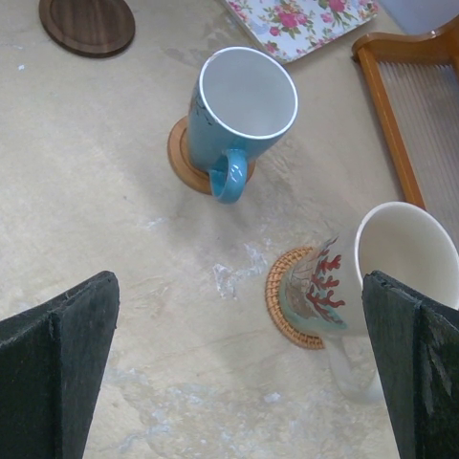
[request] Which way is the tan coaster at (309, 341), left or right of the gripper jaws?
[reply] right
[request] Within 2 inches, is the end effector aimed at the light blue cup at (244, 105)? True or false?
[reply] False.
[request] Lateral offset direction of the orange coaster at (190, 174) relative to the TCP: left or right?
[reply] Left, as far as I can tell.
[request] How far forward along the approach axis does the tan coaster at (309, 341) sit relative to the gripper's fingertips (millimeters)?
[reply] Still 86 millimeters.
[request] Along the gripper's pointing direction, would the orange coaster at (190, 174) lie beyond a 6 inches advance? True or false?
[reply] True.
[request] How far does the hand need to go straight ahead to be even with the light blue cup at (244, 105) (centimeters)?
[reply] 23.4 centimeters more.
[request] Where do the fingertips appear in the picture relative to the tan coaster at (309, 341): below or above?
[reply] The fingertips appear above the tan coaster at (309, 341) in the picture.
